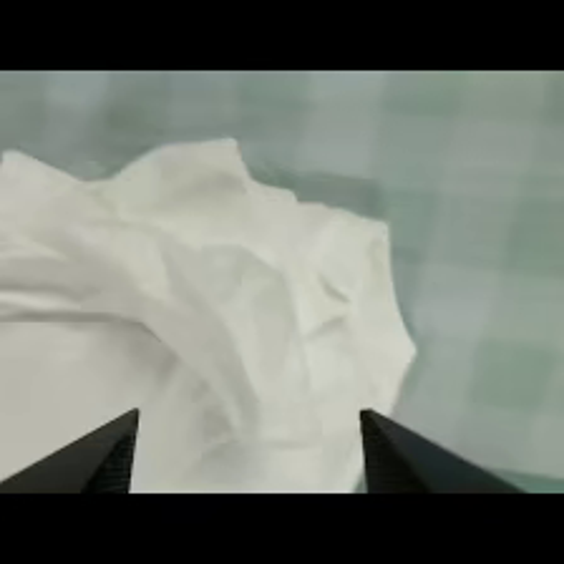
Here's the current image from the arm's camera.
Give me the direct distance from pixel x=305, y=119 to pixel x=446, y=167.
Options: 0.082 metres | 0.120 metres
0.082 metres
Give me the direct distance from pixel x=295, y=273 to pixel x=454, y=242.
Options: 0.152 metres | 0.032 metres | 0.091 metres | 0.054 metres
0.091 metres
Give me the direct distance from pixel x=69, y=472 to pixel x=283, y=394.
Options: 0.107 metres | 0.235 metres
0.235 metres
